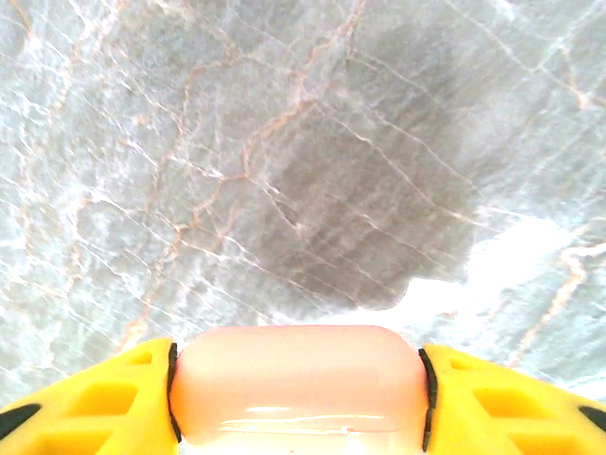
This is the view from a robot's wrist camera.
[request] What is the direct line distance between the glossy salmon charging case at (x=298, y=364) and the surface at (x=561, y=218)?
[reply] 83mm.
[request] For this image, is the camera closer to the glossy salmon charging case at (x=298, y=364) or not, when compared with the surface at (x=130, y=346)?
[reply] Yep.
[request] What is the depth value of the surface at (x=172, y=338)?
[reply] 149mm.
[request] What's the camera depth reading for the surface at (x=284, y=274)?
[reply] 127mm.
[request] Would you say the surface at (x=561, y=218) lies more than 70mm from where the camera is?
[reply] Yep.
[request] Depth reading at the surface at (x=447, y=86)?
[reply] 96mm.
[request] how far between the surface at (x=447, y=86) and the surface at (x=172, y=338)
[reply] 133mm.
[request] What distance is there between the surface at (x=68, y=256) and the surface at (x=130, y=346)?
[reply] 45mm.
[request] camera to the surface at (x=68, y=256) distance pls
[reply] 145mm.
